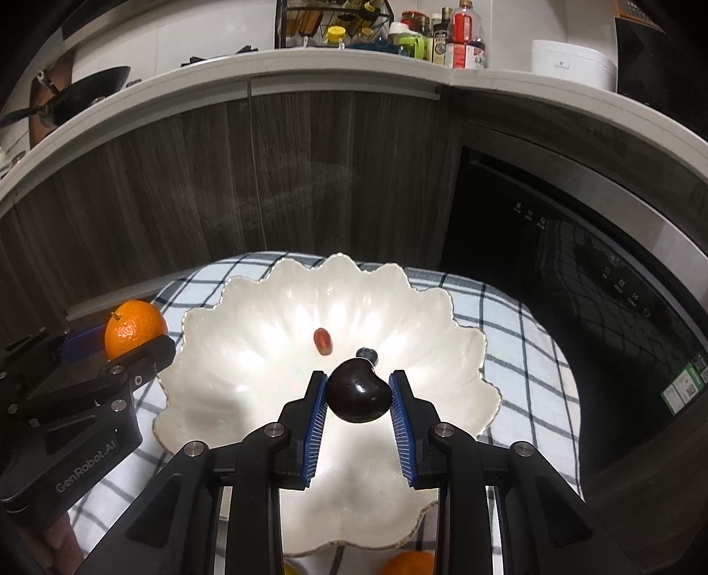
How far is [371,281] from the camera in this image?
0.986 feet

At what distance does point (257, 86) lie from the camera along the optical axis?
0.31 m

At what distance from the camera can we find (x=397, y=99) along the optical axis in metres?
0.40

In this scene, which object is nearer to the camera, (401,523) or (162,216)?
(401,523)

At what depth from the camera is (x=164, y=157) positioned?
0.32m

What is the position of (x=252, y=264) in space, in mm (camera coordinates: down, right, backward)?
(-65, -166, -408)

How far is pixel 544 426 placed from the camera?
0.698 feet

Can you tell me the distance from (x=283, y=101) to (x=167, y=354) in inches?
16.59

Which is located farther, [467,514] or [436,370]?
[436,370]

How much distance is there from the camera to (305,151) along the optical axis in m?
0.42

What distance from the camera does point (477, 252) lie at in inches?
20.28

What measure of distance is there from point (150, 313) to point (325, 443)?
170mm

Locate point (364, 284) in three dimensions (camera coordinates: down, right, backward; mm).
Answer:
(-23, 8, -302)

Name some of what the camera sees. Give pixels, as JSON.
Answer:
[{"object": "white pot", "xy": [573, 61]}, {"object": "counter", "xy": [354, 66]}, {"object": "wok", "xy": [89, 95]}]

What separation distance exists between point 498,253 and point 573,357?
23.5 centimetres

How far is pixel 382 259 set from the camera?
0.64 meters

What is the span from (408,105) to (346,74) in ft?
0.44

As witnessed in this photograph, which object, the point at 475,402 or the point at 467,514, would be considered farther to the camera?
the point at 475,402
